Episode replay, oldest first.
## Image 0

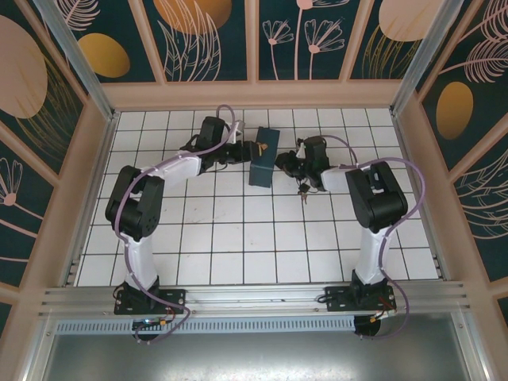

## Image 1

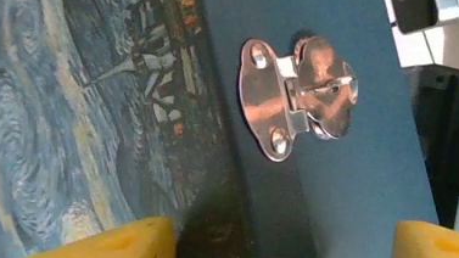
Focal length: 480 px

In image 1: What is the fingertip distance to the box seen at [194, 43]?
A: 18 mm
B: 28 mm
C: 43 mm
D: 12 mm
C: 43 mm
